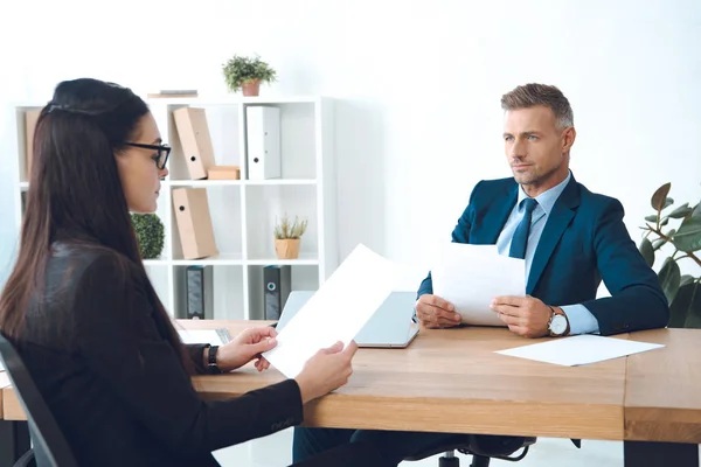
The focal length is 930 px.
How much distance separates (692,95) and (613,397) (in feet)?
9.74

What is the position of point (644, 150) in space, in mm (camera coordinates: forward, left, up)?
(4254, -1351, 384)

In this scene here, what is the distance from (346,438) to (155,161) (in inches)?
37.9

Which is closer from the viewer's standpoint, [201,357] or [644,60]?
[201,357]

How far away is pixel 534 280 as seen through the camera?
254 cm

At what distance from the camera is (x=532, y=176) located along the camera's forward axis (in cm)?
264

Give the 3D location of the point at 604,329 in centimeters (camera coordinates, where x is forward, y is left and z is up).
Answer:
(213, -59, -22)

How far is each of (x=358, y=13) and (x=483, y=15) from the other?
604 mm

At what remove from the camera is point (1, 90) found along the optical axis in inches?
188

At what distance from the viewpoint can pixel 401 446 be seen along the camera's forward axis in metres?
2.09

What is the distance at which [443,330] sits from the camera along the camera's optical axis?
7.31 ft

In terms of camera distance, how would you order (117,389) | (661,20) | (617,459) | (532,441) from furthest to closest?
(661,20), (617,459), (532,441), (117,389)

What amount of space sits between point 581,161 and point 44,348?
10.9 ft

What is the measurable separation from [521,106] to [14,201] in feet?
9.87

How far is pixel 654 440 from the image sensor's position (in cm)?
151

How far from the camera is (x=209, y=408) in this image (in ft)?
4.89

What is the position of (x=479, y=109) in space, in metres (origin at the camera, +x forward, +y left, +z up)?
(4.40, -0.61, 0.59)

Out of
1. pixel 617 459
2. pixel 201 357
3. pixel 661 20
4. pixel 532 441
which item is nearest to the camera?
pixel 201 357

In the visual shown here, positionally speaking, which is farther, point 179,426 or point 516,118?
point 516,118

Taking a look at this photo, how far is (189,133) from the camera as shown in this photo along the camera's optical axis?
14.6 feet

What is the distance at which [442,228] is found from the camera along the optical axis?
453 centimetres

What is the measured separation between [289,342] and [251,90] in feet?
9.15

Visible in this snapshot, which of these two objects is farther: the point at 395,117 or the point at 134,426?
the point at 395,117
